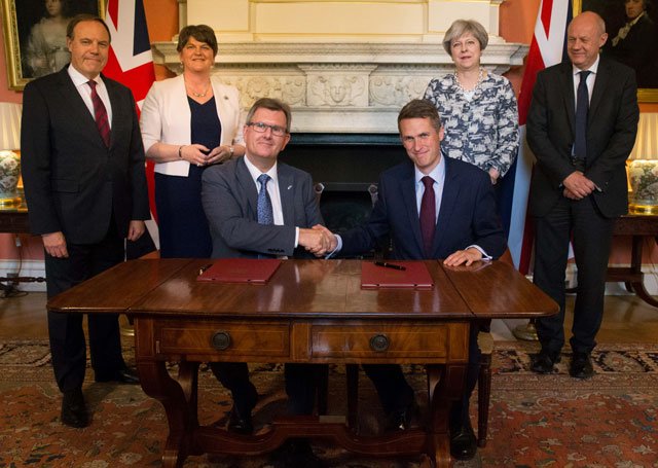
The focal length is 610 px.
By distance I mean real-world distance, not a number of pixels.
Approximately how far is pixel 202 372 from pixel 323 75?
85.1 inches

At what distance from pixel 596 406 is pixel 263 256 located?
163 cm

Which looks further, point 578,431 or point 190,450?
point 578,431

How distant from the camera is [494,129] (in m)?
3.13

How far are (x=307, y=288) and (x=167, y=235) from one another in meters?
1.48

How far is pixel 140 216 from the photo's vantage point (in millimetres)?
2795

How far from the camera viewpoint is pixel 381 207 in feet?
8.28

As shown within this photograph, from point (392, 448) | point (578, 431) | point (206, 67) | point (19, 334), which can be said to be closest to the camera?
point (392, 448)

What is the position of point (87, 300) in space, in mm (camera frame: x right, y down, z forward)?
(-664, 184, 1675)

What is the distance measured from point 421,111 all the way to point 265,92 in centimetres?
211

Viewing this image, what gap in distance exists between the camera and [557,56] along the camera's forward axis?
151 inches

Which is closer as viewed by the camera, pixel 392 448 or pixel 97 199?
pixel 392 448

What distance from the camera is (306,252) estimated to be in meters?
2.49

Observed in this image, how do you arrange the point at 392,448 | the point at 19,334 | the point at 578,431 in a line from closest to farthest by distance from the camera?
the point at 392,448 → the point at 578,431 → the point at 19,334

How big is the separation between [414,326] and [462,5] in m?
3.14

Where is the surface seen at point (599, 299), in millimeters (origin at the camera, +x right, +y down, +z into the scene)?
(1375, 334, 3086)

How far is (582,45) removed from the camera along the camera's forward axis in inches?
117

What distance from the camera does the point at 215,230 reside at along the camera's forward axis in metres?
2.38

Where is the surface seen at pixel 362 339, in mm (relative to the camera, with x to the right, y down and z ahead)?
(91, 288, 1655)

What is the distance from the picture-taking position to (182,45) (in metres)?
3.04

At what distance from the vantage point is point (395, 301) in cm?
168

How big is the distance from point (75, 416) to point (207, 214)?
101 cm

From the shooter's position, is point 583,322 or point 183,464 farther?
point 583,322
